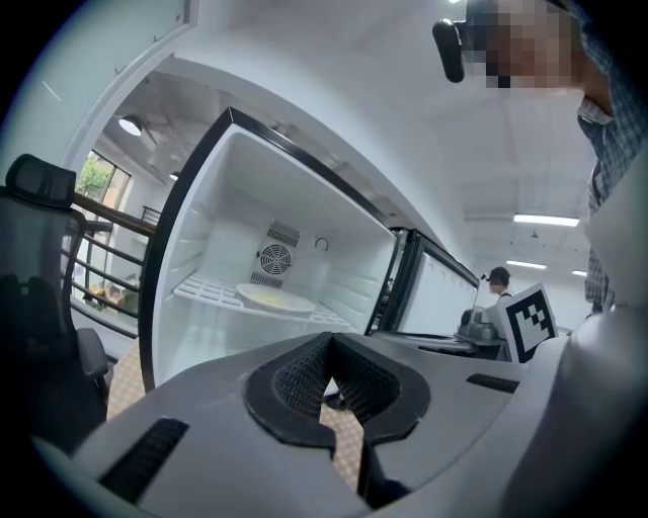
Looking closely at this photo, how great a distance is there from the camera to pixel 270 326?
1.360ft

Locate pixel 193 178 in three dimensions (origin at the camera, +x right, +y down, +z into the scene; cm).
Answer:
(-15.4, -9.2, 13.2)

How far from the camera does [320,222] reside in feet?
1.293

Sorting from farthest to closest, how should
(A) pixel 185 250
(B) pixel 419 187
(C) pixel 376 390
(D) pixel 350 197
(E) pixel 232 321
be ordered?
(B) pixel 419 187 → (E) pixel 232 321 → (D) pixel 350 197 → (A) pixel 185 250 → (C) pixel 376 390

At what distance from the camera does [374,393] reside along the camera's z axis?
6.4cm

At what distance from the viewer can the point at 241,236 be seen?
0.349 meters

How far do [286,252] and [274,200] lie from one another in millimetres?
141

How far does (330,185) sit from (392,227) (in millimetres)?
180

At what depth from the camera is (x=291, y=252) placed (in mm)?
423

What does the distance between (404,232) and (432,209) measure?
2.128 metres

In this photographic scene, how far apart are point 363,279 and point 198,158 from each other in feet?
1.246

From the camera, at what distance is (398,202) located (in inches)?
66.33

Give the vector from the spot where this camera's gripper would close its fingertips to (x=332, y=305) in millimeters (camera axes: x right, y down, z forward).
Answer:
(8, 81, 313)

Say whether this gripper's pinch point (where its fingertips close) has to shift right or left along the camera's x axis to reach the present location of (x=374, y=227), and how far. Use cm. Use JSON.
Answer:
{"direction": "right", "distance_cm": 9.3}

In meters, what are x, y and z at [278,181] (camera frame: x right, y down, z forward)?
(-0.085, -0.135, 0.247)

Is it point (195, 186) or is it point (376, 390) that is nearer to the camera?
point (376, 390)

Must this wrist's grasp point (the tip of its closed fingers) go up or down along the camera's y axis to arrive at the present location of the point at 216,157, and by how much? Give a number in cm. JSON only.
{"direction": "up", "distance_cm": 17.7}

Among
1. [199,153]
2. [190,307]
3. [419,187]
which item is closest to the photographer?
[199,153]

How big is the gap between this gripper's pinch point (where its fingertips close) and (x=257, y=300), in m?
0.194

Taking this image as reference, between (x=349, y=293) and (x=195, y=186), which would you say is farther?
(x=349, y=293)

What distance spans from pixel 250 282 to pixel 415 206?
1.930m

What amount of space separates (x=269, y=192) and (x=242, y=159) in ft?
0.353

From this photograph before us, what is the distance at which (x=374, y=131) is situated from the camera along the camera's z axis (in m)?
1.230

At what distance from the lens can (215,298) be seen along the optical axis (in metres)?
0.204

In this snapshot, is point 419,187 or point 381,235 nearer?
point 381,235

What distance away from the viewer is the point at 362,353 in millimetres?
78

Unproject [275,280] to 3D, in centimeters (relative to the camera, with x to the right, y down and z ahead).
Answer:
(-14.2, 6.4, 41.0)
